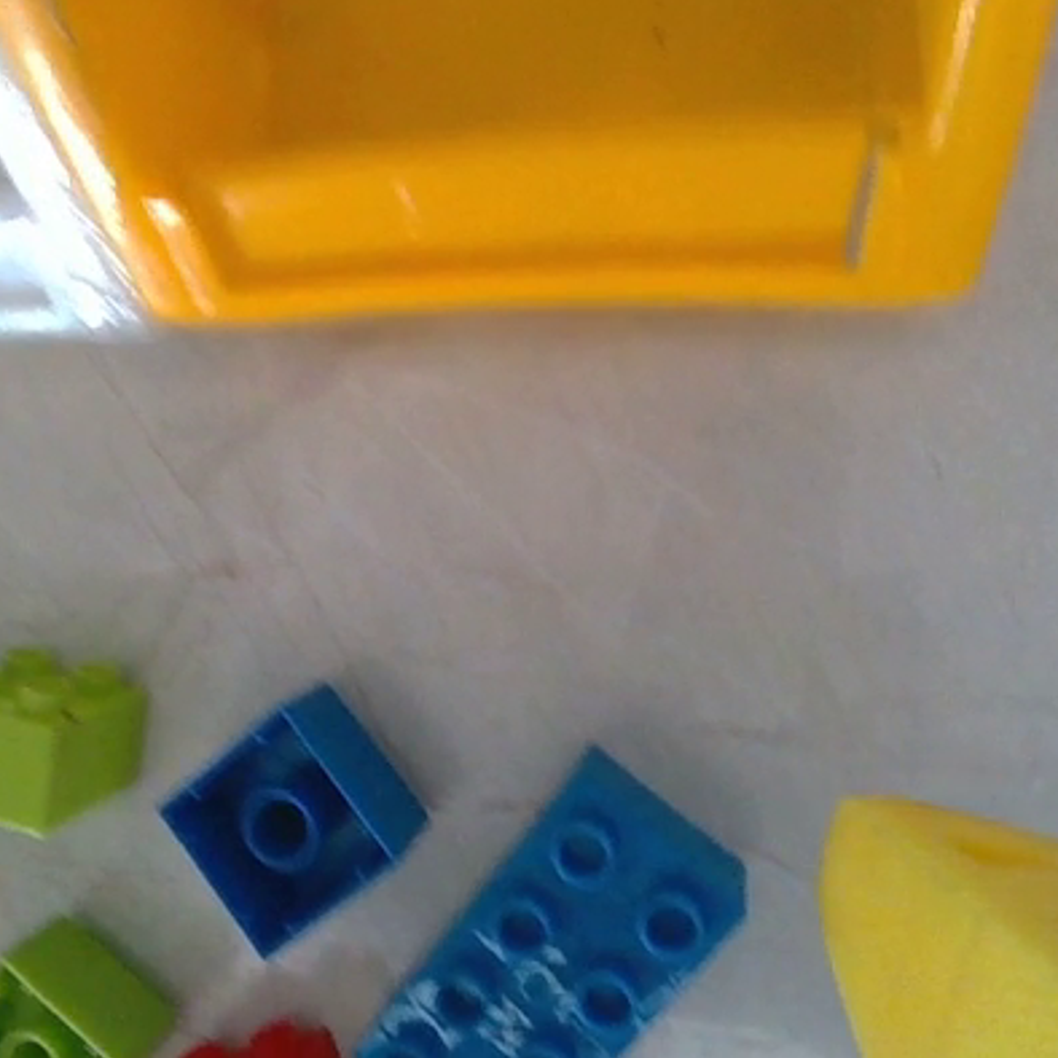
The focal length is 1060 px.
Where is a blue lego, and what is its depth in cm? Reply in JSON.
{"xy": [584, 938], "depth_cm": 16.2}
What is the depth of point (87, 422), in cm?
21.2
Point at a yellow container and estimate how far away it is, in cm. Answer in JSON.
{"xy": [331, 73], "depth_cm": 18.9}
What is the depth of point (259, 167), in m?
0.149
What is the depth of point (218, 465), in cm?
20.3
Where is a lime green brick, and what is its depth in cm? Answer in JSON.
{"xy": [22, 739], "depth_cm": 18.0}
